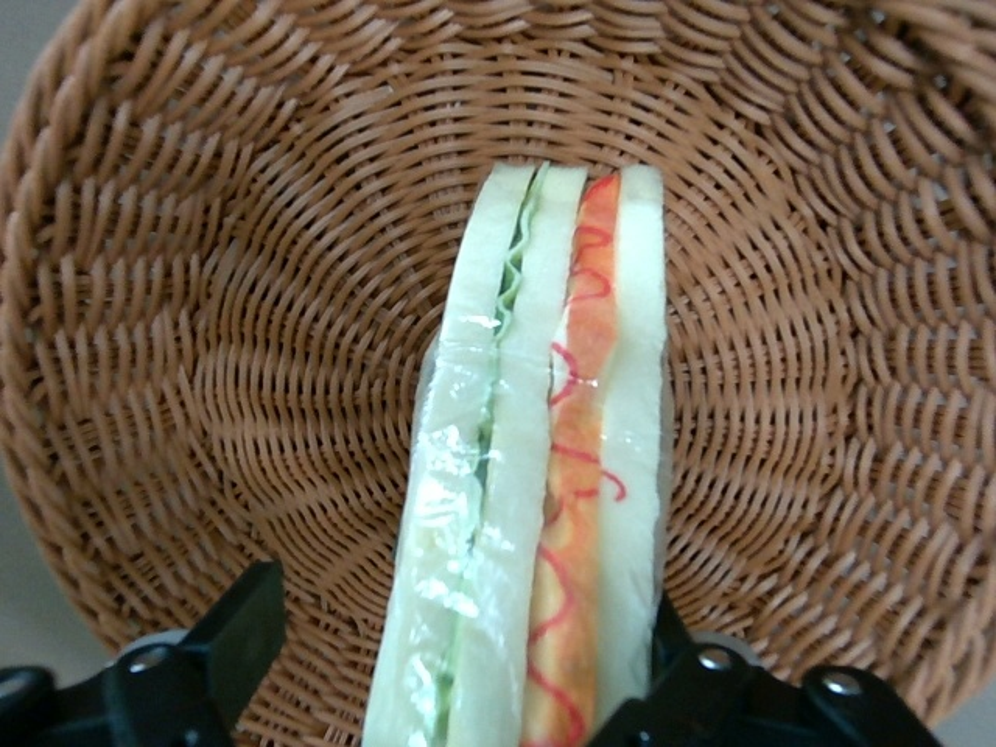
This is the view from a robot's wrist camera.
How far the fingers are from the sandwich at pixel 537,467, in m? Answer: About 0.059 m.
